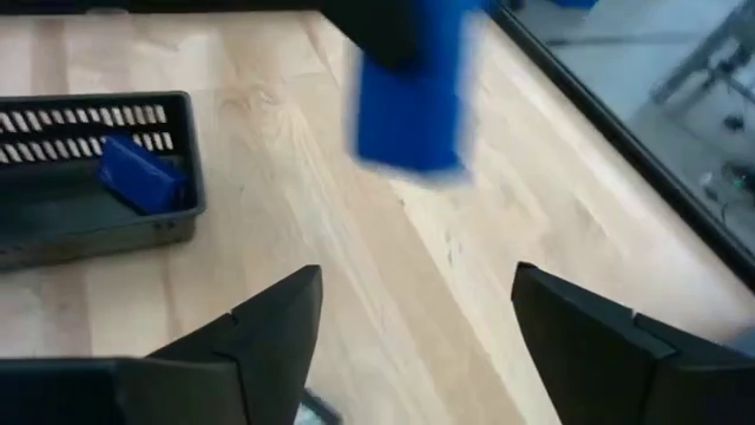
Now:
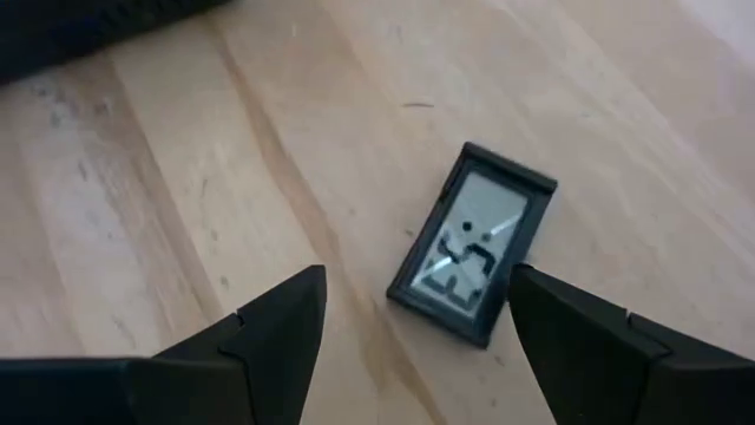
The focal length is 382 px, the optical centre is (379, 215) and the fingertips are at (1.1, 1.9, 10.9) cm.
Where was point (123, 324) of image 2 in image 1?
out of view
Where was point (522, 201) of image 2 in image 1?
out of view
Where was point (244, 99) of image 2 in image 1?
[168, 308]
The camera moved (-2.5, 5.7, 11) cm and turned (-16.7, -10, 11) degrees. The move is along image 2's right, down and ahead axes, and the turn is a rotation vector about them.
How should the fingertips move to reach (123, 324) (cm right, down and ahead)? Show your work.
In image 1: out of view, so can't triangulate
Depth by eye ≈ 12.7 cm
Right of the camera = (x − centre x) × depth / focal length = (123 − 379) × 12.7 / 382 = -8.5 cm
Down from the camera = (y − centre y) × depth / focal length = (324 − 215) × 12.7 / 382 = 3.6 cm
From the fingertips = (right, down, depth) − fingertips = (-8.5, 3.6, 12.7) − (1.1, 1.9, 10.9) = (-9.6, 1.7, 1.8) cm
Between the fingers? no
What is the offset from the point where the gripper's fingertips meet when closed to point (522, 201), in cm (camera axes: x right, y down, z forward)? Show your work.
In image 1: out of view, so can't triangulate
Depth by eye ≈ 13.0 cm
Right of the camera = (x − centre x) × depth / focal length = (522 − 379) × 13.0 / 382 = 4.9 cm
Down from the camera = (y − centre y) × depth / focal length = (201 − 215) × 13.0 / 382 = -0.5 cm
From the fingertips = (right, down, depth) − fingertips = (4.9, -0.5, 13.0) − (1.1, 1.9, 10.9) = (3.8, -2.4, 2.1) cm
Between the fingers? no
